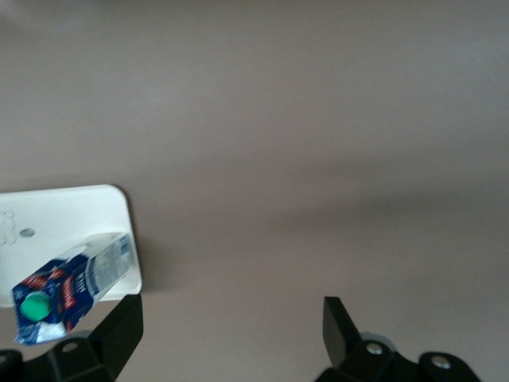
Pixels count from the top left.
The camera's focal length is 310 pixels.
Estimate the camera's range to the green cap. Use a full sentence.
The camera sees the green cap at a depth of 36.9 centimeters.
Vertically, in the tool's frame, how far is it from the tool tip's line to the green cap? Use a full sentence.
In the wrist camera image, the vertical offset of the green cap from the gripper's pointing line is 10.2 centimeters down.
Determine if the green cap is positioned left of the end effector. (yes/no)
Yes
